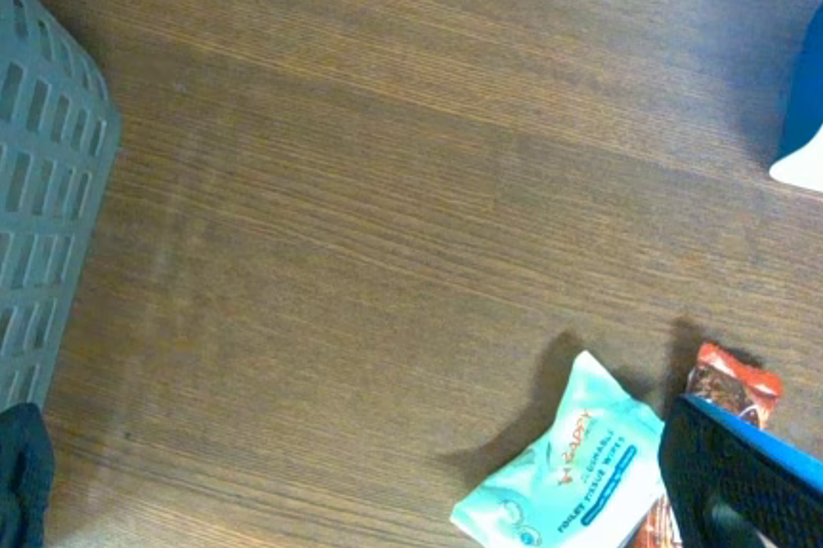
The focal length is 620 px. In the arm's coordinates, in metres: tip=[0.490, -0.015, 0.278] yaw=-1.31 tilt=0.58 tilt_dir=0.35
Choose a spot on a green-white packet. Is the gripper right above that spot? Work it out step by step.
Green-white packet: pixel (564, 501)
Where the gripper would land: (385, 327)
Offset right in the picture: about 0.100 m
Offset up in the picture: about -0.092 m
Picture right, in the arm's axes = (cos(yaw), sin(yaw)) = (cos(-1.31), sin(-1.31)) = (0.258, -0.966)
Picture up, in the arm's axes = (-sin(yaw), cos(yaw)) = (0.966, 0.258)
Move = offset right * picture right + offset up * picture up = 0.100 * (0.258, -0.966) + (-0.092) * (0.966, 0.258) = (-0.063, -0.120) m
Goal = tip + move = (0.490, -0.015) + (-0.063, -0.120) = (0.427, -0.135) m
Distance to move = sqrt((-0.063)^2 + (-0.120)^2) = 0.136 m
Lined up (within 0.02 m)? 0.136 >= 0.02, so no
